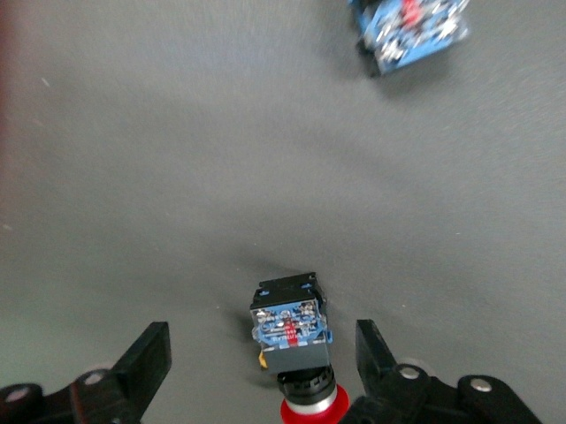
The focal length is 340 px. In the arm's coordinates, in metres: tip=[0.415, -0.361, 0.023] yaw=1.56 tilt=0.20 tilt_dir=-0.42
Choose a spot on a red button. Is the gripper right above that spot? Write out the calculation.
Red button: pixel (294, 339)
Spot straight below the gripper: (264, 345)
Gap right in the image: about 0.015 m
Gap up in the image: about 0.008 m
Image right, in the arm's axes = (cos(yaw), sin(yaw)) = (cos(1.56), sin(1.56)) = (0.011, 1.000)
Image up, in the arm's axes = (-sin(yaw), cos(yaw)) = (-1.000, 0.011)
Move = gap right * image right + gap up * image up = 0.015 * (0.011, 1.000) + 0.008 * (-1.000, 0.011) = (-0.008, 0.015) m
Target = tip + move = (0.415, -0.361) + (-0.008, 0.015) = (0.407, -0.346) m
Distance to move = sqrt((-0.008)^2 + 0.015^2) = 0.017 m
Lined up (within 0.02 m)? 0.017 < 0.02, so yes
